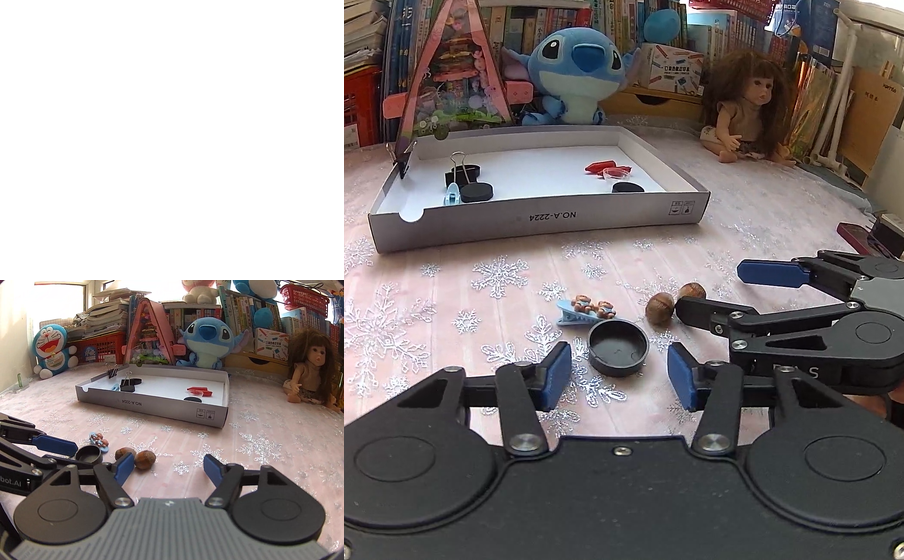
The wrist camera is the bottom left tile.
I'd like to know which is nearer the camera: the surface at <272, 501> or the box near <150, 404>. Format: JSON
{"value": "surface at <272, 501>"}

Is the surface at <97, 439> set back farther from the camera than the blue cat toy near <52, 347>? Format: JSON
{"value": false}

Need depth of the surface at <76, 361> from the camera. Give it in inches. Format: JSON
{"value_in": 23.9}

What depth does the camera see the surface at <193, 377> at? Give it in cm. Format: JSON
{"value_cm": 42.8}

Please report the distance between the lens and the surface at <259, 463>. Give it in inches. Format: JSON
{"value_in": 6.6}

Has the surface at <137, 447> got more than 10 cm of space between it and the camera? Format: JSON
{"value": true}

